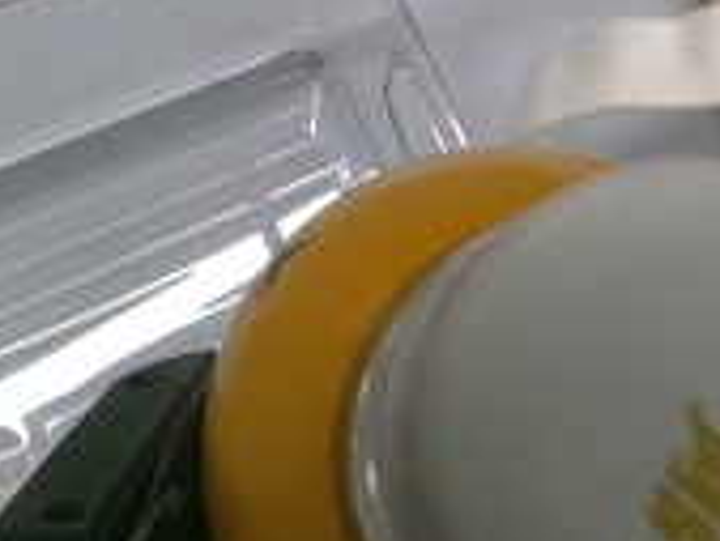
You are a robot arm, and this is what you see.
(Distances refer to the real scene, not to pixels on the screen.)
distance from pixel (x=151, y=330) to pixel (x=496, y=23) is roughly 14 centimeters
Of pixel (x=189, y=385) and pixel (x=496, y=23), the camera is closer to pixel (x=189, y=385).
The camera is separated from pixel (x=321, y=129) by 27 centimeters.
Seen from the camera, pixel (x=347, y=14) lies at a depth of 28 centimeters.
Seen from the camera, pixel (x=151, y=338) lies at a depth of 26 centimeters.
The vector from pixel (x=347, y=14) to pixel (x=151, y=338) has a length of 11 centimeters.
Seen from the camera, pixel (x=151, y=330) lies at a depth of 26 centimeters.
